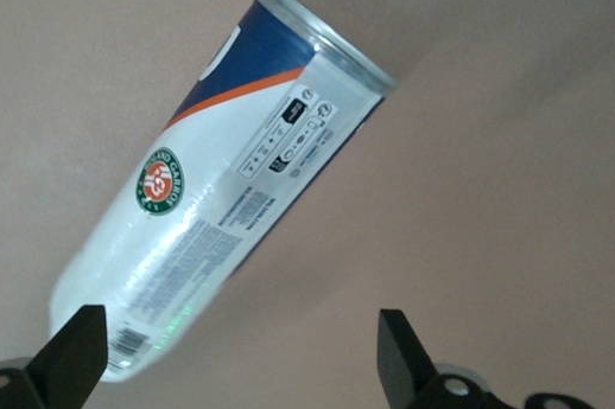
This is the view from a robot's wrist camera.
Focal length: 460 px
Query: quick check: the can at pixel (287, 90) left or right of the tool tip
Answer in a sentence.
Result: For the can, it's right.
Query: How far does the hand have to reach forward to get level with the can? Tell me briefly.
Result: 2.4 cm along the approach axis.
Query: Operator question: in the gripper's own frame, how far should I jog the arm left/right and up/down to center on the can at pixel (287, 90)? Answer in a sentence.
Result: It's 1.6 cm right and 8.8 cm up.
